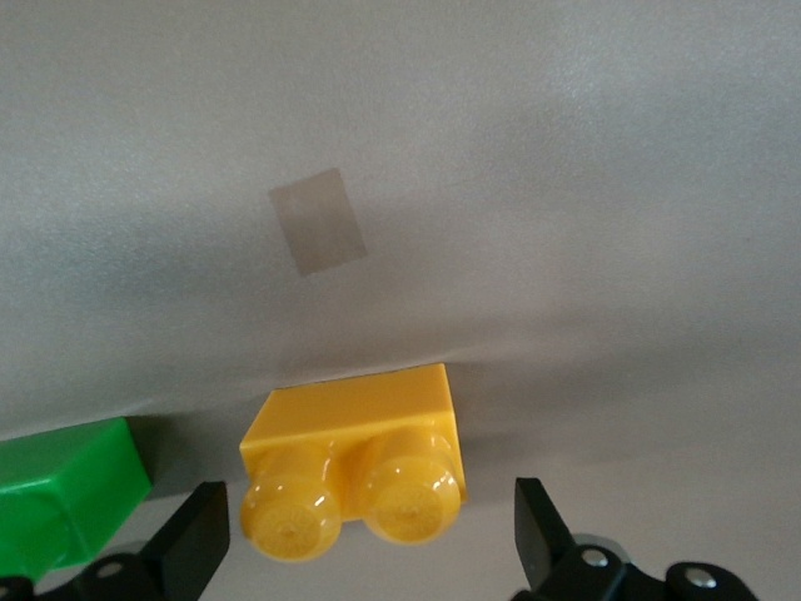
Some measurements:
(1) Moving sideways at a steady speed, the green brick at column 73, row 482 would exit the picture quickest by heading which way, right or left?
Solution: left
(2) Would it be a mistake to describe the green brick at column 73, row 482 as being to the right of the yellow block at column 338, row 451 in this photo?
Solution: yes
